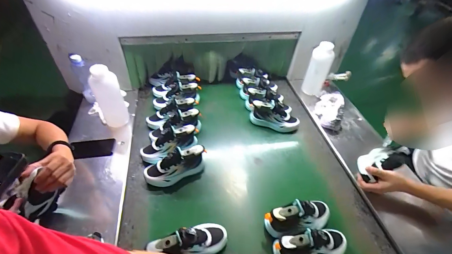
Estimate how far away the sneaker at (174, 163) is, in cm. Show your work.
Opposite edges: (145, 180), (205, 152)
Real span parallel to the image plane ≈ 22.9 cm
Span in the image = √((205 − 145)² + (180 − 152)²) = 66 px
Focal length ≈ 230 px
Distance from the camera = focal length × real span / span in the image = 230 × 22.9 / 66 = 79.8 cm
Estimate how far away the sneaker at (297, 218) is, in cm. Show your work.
Opposite edges: (263, 224), (329, 210)
Real span parallel to the image plane ≈ 20.0 cm
Span in the image = √((329 − 263)² + (224 − 210)²) = 67 px
Distance from the camera = focal length × real span / span in the image = 230 × 20.0 / 67 = 68.7 cm
